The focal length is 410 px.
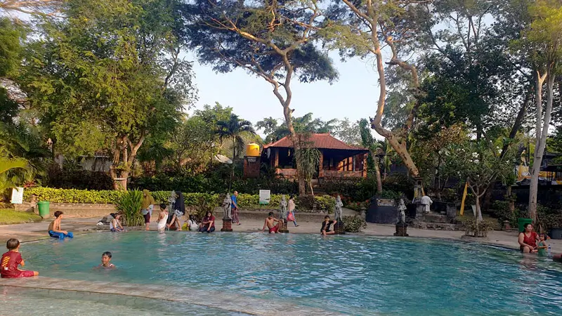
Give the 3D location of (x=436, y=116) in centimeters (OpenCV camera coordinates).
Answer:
(1027, -271, 2714)

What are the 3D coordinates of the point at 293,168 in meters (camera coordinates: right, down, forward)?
(1.25, 0.98, 39.69)

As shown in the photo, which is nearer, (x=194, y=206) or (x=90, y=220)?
(x=90, y=220)

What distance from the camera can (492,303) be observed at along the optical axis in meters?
8.16

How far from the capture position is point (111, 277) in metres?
9.26

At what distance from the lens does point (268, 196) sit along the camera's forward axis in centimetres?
2497

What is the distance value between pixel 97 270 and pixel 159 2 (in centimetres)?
2218

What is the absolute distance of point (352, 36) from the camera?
27031mm

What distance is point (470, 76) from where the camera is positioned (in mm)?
25812

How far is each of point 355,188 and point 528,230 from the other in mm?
17412

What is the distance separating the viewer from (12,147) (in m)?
21.5

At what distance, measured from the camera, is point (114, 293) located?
288 inches

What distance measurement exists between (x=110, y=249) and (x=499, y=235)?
1684 centimetres

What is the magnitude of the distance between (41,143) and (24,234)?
486 inches

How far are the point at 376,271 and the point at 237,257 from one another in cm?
413

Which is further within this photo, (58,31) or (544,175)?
(544,175)

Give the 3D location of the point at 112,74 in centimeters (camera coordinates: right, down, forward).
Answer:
(-1005, -499, 2445)

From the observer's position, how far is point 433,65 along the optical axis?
27406 millimetres

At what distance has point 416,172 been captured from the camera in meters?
27.8

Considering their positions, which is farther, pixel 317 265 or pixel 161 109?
pixel 161 109

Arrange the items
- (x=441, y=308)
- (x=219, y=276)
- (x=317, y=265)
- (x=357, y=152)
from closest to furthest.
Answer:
(x=441, y=308) → (x=219, y=276) → (x=317, y=265) → (x=357, y=152)

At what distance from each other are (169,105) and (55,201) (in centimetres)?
917

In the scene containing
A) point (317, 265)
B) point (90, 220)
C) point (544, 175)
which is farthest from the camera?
point (544, 175)
